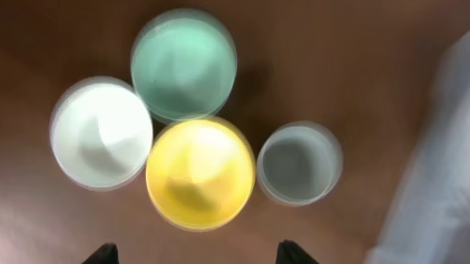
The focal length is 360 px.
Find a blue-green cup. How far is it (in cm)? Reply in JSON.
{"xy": [183, 67], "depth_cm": 45.7}
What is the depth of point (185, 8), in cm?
46.5
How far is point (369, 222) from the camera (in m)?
0.423
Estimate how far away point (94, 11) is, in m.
0.476
